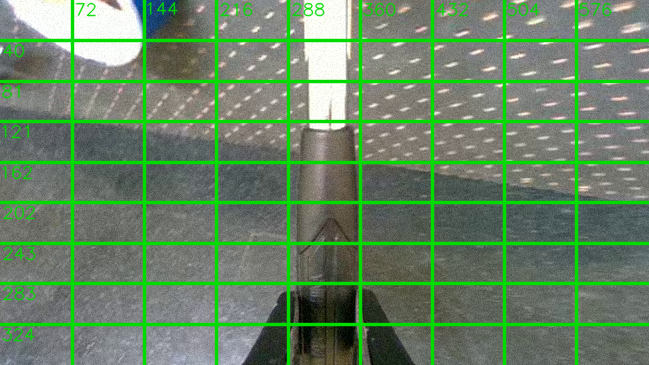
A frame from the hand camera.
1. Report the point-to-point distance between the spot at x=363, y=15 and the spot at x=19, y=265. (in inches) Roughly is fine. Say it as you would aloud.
sixteen inches
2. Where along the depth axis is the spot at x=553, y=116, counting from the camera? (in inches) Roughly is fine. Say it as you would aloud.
ten inches
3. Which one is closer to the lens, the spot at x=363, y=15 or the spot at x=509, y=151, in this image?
the spot at x=363, y=15
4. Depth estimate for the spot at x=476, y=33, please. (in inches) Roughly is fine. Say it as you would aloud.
nine inches
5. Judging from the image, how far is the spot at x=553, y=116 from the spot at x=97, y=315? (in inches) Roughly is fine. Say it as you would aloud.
seventeen inches
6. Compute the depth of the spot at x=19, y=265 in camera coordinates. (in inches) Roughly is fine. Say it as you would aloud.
fourteen inches
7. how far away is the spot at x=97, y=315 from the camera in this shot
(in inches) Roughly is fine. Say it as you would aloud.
thirteen inches
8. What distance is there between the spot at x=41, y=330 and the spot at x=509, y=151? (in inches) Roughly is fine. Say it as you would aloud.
eighteen inches
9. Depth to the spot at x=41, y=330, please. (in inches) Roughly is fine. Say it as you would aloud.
thirteen inches
